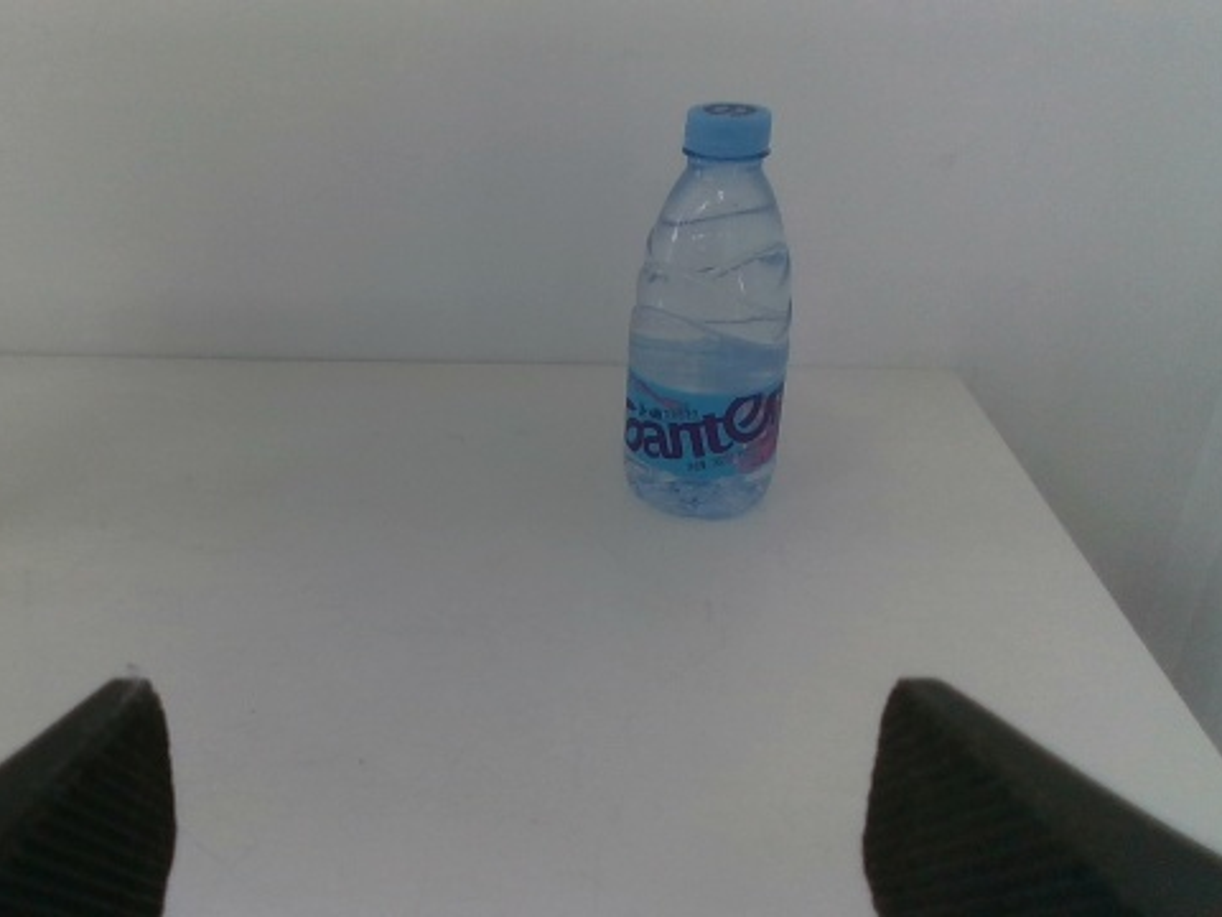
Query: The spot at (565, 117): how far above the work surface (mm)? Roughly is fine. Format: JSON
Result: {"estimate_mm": 135}
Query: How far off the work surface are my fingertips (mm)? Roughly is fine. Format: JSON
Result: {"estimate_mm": 169}
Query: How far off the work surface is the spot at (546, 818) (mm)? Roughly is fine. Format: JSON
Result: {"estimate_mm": 0}
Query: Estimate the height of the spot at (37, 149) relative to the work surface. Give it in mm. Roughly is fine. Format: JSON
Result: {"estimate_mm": 117}
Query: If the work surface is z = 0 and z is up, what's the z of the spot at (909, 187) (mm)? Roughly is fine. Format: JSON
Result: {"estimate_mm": 100}
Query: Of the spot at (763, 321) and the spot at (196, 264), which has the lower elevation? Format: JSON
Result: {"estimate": "spot at (196, 264)"}
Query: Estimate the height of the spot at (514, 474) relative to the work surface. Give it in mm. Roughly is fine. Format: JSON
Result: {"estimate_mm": 0}
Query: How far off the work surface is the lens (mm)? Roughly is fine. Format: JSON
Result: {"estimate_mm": 252}
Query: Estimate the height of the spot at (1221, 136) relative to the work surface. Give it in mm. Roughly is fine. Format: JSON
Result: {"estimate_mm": 127}
